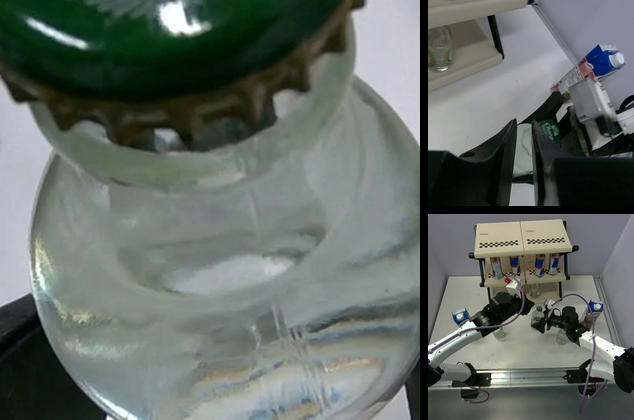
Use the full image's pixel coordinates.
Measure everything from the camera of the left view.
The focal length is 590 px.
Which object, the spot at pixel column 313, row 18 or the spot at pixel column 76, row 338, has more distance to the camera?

the spot at pixel column 76, row 338

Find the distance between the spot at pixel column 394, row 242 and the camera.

90 mm

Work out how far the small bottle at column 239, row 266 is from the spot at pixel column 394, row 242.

25 mm

